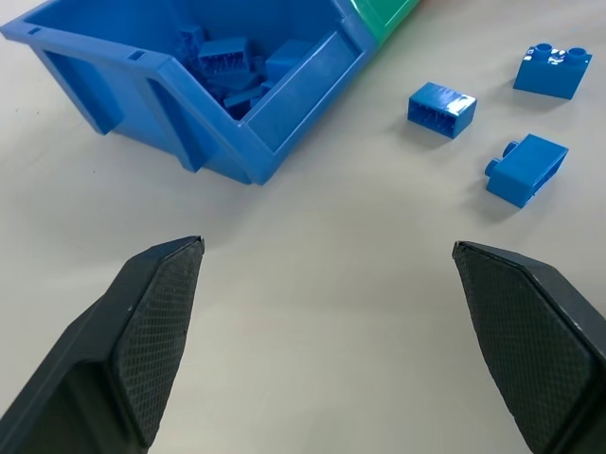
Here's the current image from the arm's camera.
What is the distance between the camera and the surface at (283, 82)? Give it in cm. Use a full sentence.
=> The surface at (283, 82) sits 19.1 centimeters from the camera.
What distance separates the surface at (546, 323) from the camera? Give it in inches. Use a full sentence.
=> The distance from the camera to the surface at (546, 323) is 2.6 inches.
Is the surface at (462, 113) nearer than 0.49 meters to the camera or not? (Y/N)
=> Y.
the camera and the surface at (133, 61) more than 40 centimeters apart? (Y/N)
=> N.
